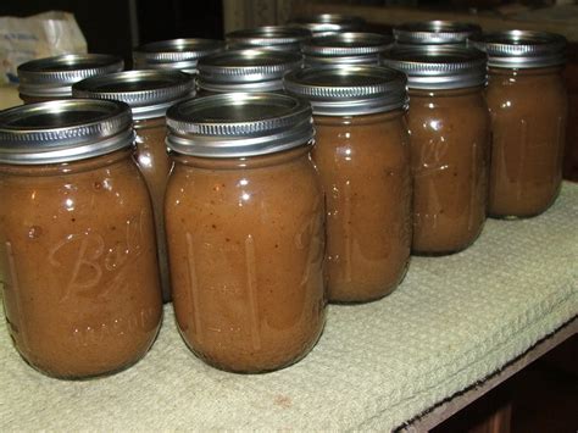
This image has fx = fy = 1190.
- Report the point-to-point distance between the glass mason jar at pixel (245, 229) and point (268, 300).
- 0.042 m.
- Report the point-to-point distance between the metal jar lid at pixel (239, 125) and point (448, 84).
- 0.173 m.
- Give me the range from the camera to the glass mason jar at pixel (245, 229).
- 0.582 m.
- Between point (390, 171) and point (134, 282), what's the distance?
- 0.155 m.
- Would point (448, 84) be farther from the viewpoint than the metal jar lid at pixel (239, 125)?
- Yes.
